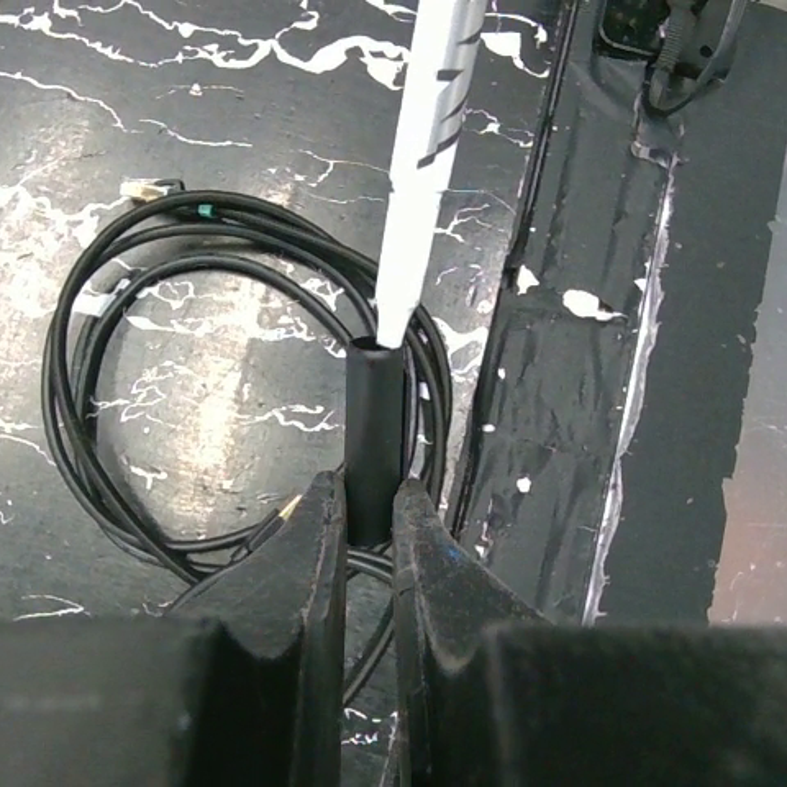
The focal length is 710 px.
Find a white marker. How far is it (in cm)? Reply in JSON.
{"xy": [453, 36], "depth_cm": 10.3}
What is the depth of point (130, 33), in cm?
33.8
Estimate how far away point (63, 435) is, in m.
0.309
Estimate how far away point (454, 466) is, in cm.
32.0
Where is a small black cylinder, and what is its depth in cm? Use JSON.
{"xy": [376, 381], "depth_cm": 13.1}
